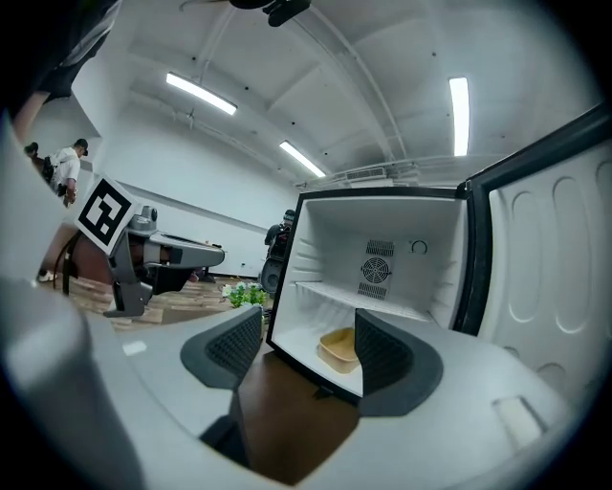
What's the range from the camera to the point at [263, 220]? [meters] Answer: 3.770 m
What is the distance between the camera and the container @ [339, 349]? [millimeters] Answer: 342 mm
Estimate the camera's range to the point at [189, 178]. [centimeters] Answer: 243.8 cm
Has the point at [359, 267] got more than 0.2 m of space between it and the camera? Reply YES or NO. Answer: YES
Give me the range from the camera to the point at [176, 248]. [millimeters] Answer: 135 mm
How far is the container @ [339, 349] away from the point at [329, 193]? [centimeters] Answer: 42.6 cm
